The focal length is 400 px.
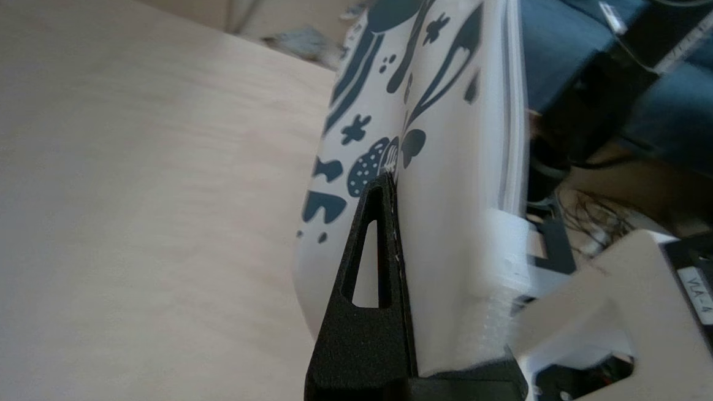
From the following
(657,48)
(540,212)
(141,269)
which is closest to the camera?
(141,269)

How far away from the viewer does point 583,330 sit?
361mm

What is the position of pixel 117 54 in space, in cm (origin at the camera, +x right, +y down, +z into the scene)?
(-20.4, -12.5, 33.7)

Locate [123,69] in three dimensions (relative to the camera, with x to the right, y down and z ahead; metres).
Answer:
(-0.194, -0.109, 0.328)

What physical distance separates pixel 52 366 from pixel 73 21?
29.8 cm

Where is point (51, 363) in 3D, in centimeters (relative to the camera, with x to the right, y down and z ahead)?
(-14.5, 7.8, 18.8)

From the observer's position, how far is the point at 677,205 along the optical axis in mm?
1852

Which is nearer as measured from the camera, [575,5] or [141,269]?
[141,269]

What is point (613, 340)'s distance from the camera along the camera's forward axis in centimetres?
36.5

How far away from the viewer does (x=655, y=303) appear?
27.9cm

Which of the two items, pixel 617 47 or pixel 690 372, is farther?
pixel 617 47

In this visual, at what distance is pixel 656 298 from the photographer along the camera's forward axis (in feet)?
0.914

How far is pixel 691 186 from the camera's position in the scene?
5.800ft

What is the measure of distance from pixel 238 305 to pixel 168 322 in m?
0.038

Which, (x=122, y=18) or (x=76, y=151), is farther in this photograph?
(x=122, y=18)

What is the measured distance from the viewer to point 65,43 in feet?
1.067

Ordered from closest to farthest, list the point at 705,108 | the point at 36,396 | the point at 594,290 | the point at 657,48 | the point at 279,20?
the point at 36,396
the point at 594,290
the point at 657,48
the point at 705,108
the point at 279,20

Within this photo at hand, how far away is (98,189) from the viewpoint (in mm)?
256

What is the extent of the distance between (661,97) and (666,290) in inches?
58.84

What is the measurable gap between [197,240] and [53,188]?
0.305 feet

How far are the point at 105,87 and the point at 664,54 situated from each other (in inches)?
21.33

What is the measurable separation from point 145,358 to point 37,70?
9.68 inches

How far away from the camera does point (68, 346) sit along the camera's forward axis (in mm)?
195
